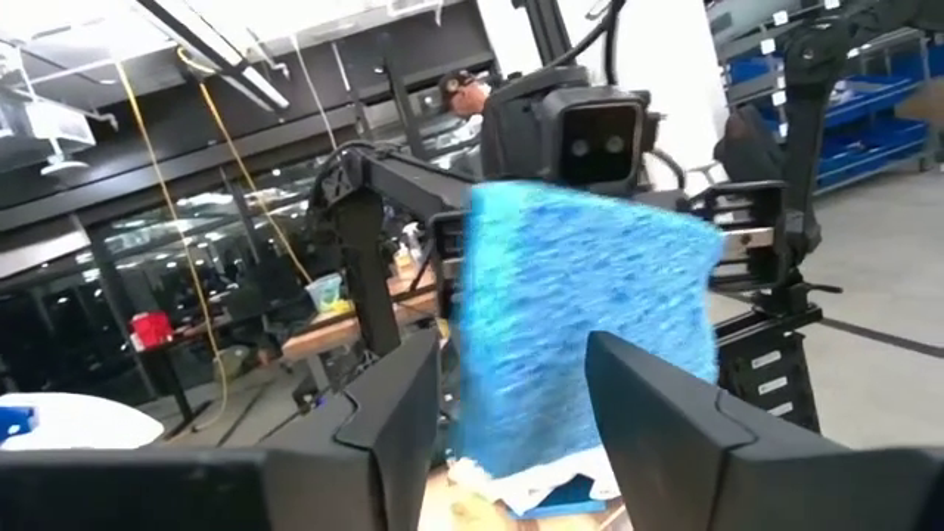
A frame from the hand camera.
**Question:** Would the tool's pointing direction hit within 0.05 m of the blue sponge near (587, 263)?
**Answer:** yes

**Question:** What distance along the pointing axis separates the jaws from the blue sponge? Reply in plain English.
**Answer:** Along where the gripper points, the separation between its tips and the blue sponge is 0.010 m.

